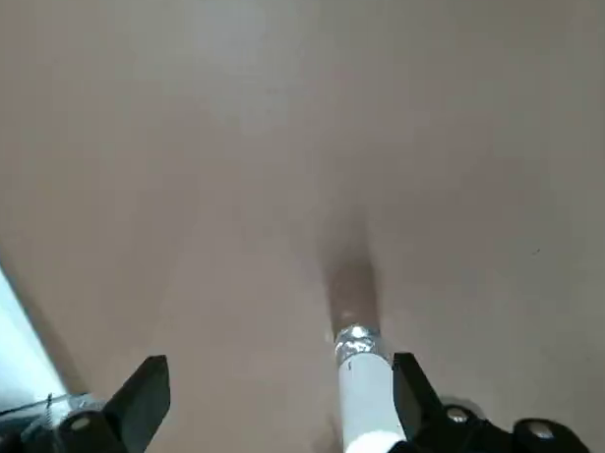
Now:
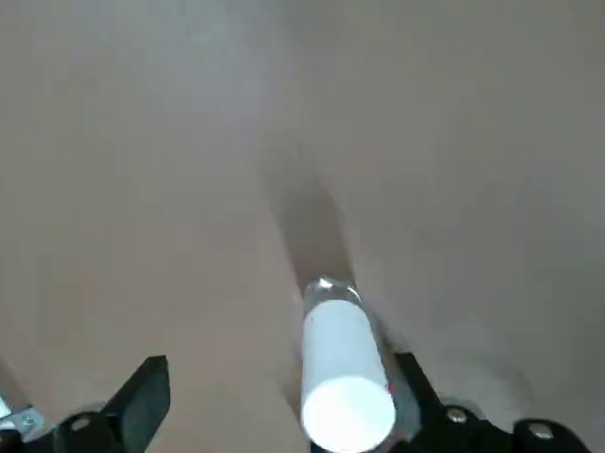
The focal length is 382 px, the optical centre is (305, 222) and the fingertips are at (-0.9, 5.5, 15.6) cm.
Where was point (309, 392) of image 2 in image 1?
[346, 442]
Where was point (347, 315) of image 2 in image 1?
[375, 369]
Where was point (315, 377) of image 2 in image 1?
[351, 430]
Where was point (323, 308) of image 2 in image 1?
[355, 360]
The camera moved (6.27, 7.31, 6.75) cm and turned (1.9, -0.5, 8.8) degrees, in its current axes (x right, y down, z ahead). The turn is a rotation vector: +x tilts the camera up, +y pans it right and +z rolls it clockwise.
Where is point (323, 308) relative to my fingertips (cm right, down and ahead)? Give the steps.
Match in image 1: (355, 360)
Lens distortion: small
Without the rotation = (355, 360) rotated by (-1.9, 0.5, -8.8) degrees = (381, 365)
Shift in x = 381 − 323 = 58 px
Pixels from centre = 381 − 305 = 76 px
Depth = (focal length × move right − pixels from centre × move ahead) ÷ shift = (382 × 6.27 − 76 × 6.75) ÷ 58 = (2395.14 − 513) ÷ 58 = 1882.14 ÷ 58 = 32.5 cm
Right of the camera = (x − centre x) × depth ÷ focal length = (323 − 305) × 32.5 ÷ 382 = 1.5 cm
Down from the camera = (y − centre y) × depth ÷ focal length = (308 − 222) × 32.5 ÷ 382 = 7.3 cm
From the fingertips = (right, down, depth) − fingertips = (1.5, 7.3, 32.5) − (-0.9, 5.5, 15.6) = (2.4, 1.8, 16.9) cm
Between the fingers? no
